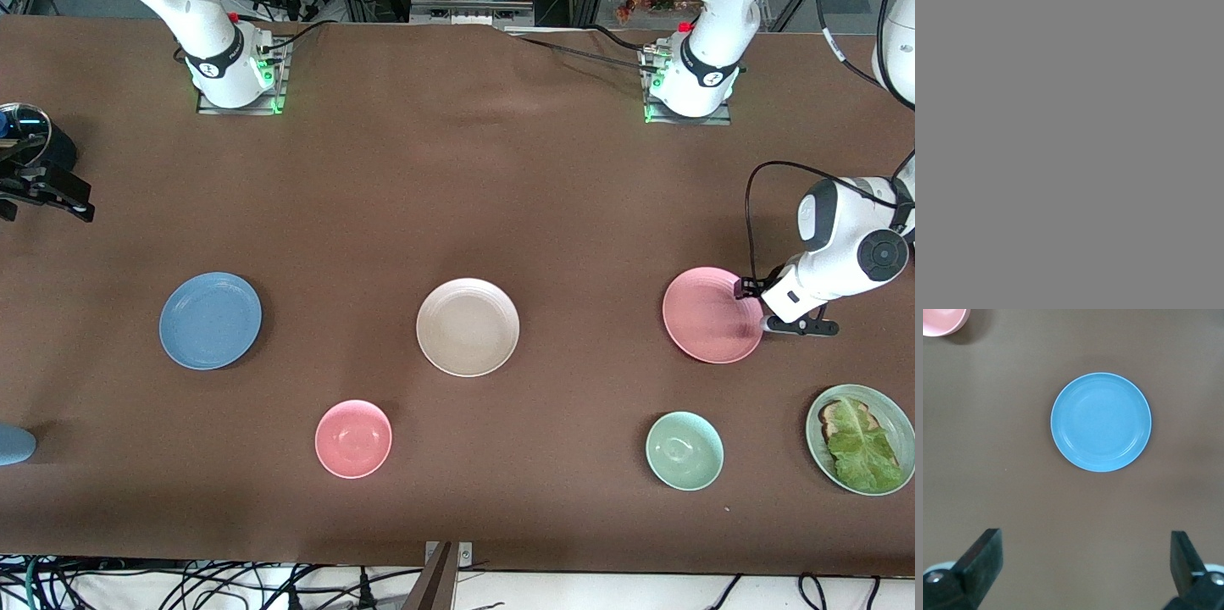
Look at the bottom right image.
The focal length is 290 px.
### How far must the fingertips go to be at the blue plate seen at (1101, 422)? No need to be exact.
roughly 43 centimeters

